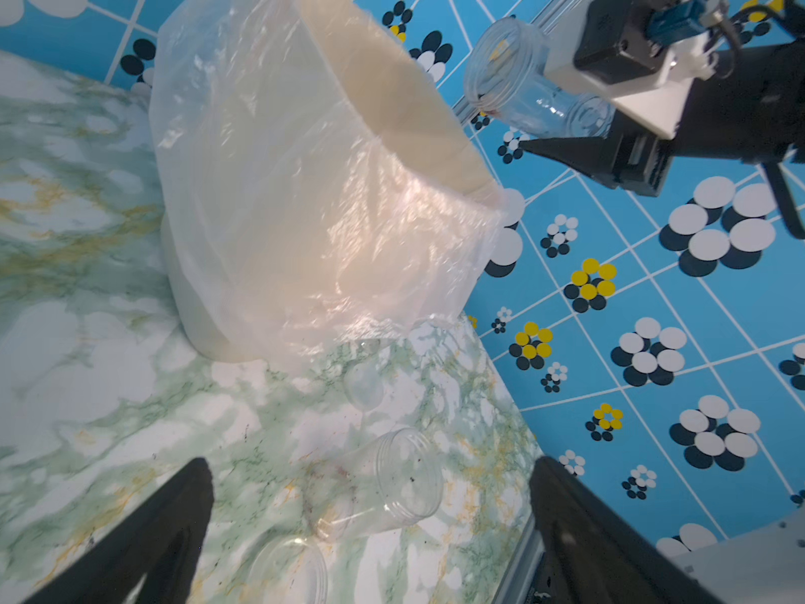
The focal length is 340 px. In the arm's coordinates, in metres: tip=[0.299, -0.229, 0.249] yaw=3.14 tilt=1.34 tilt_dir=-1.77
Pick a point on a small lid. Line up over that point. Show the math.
Small lid: at (287, 575)
Spot straight below the gripper: (131, 579)
Offset right in the picture ~ 0.117 m
Offset up in the picture ~ 0.010 m
Picture right, in the arm's axes = (cos(yaw), sin(yaw)) = (cos(3.14), sin(3.14)) = (-1.000, 0.002)
Picture up, in the arm's axes = (-sin(yaw), cos(yaw)) = (-0.002, -1.000)
Move = offset right * picture right + offset up * picture up = 0.117 * (-1.000, 0.002) + 0.010 * (-0.002, -1.000) = (-0.117, -0.010) m
New position = tip + move = (0.299, -0.229) + (-0.117, -0.010) = (0.182, -0.239) m
Distance to move = sqrt((-0.117)**2 + (-0.010)**2) = 0.117 m
Lined up already (within 0.02 m)? 0.117 >= 0.02, so no
